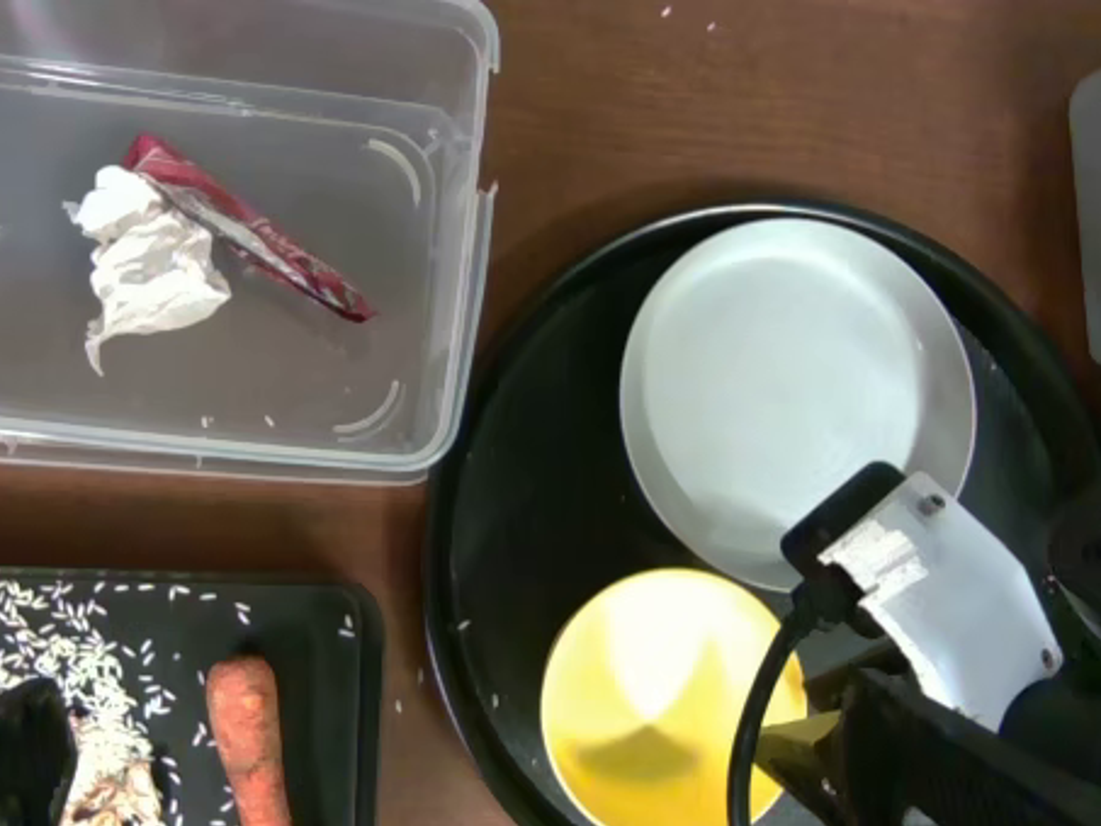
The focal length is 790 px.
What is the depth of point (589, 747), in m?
0.375
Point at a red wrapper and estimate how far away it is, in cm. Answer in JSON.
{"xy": [154, 159], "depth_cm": 35.3}
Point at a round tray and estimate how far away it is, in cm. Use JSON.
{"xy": [543, 523], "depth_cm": 38.9}
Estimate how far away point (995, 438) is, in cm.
42.1
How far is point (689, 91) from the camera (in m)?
0.425
